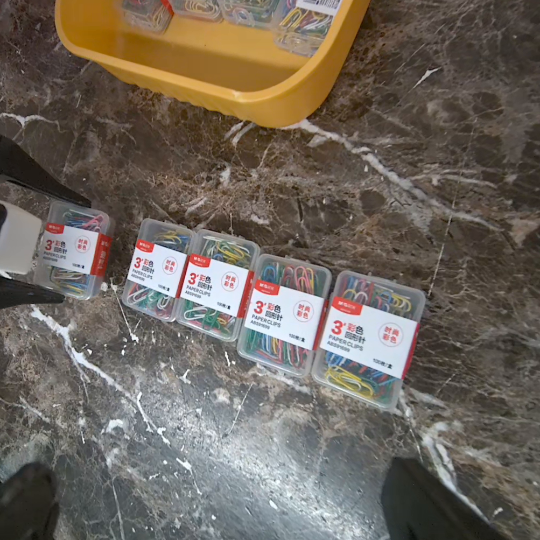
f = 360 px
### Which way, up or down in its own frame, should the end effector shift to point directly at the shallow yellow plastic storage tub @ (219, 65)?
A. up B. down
A

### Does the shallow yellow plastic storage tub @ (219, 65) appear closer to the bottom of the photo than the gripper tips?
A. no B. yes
A

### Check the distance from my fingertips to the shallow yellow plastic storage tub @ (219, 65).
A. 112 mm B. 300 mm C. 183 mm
B

